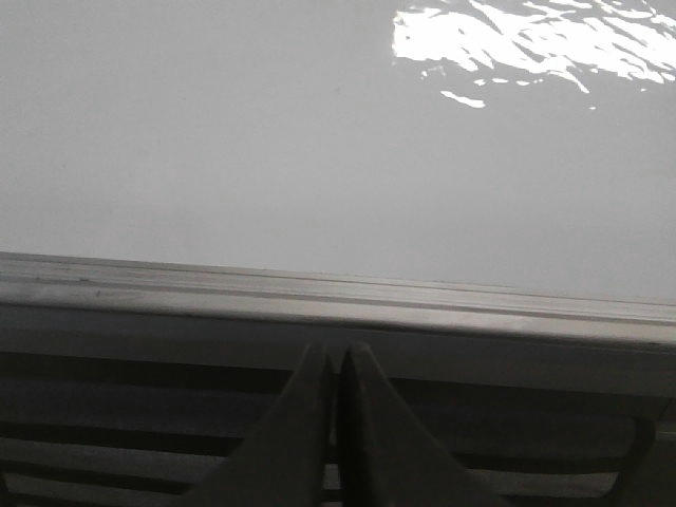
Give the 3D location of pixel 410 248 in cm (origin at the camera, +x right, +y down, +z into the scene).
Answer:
(2.9, 0.7, 21.3)

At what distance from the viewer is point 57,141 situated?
214mm

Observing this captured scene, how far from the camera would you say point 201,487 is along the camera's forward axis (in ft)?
0.210

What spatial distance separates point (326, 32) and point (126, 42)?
0.084 meters

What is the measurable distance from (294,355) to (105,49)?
148 mm

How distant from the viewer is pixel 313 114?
217 millimetres

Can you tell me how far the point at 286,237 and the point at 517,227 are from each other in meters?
0.094

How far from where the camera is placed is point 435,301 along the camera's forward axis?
0.210 meters

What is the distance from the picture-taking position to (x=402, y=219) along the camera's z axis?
21.4 cm

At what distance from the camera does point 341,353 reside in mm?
106

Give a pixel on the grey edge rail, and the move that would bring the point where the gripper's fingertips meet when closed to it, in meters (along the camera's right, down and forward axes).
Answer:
[318,297], offset (-0.008, -0.007, 0.094)

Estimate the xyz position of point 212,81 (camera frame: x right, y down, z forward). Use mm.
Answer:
(-52, -63, 218)

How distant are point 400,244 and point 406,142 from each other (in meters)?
0.043

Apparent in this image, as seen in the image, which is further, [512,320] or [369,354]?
[512,320]

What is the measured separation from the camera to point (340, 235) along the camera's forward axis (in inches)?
8.38

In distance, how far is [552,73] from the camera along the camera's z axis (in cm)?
22.0

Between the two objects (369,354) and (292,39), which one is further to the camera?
(292,39)
